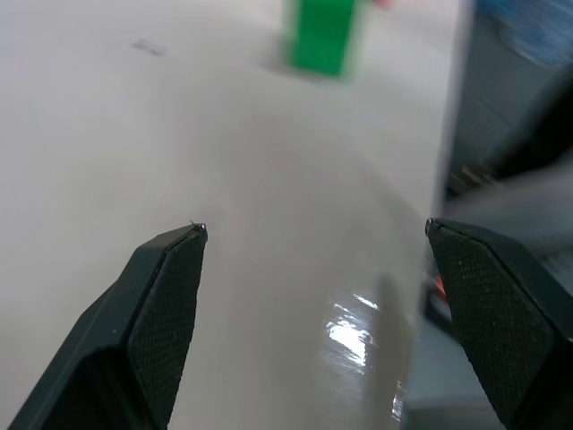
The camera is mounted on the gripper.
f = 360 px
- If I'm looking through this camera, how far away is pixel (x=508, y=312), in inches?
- 2.6 in
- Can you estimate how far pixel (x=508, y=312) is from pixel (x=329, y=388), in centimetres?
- 5.6 cm
